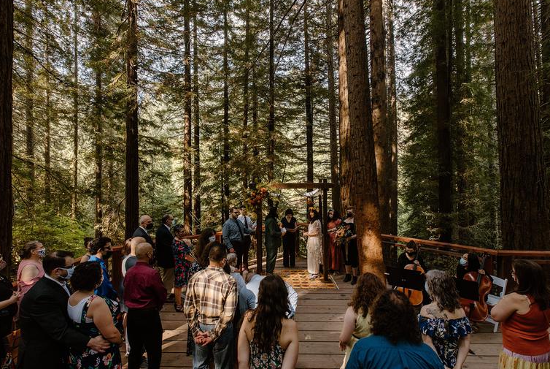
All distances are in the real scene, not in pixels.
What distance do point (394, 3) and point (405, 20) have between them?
5016 millimetres

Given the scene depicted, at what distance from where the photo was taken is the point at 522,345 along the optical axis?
2.69m

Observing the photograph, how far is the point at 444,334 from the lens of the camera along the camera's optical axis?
2734 mm

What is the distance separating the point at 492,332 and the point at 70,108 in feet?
42.8

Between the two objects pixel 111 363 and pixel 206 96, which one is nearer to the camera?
pixel 111 363

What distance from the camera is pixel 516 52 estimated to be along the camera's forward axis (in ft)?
18.9

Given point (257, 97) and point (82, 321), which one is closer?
point (82, 321)

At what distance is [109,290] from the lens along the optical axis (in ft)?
13.3

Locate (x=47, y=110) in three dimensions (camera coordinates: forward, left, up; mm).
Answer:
(9492, 7061, 2297)

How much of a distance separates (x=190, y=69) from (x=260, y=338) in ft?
47.1

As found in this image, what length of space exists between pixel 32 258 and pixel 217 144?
1234cm

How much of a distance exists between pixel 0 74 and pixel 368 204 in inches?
230

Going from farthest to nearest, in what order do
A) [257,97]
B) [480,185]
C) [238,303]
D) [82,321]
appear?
[257,97] > [480,185] > [238,303] > [82,321]

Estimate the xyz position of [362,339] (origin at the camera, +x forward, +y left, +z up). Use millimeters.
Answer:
(1865, -540, -947)

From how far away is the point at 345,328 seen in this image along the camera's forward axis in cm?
280

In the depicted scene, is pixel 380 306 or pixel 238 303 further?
pixel 238 303

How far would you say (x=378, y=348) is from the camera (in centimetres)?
182

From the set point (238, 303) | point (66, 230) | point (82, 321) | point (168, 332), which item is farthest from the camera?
point (66, 230)

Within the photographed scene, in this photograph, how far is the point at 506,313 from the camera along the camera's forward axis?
266 centimetres

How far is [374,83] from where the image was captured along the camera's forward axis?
988 cm

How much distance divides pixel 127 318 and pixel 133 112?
6.42 metres

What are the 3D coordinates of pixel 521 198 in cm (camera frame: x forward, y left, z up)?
(577, -474, -26)

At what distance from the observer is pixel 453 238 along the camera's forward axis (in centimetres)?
1240
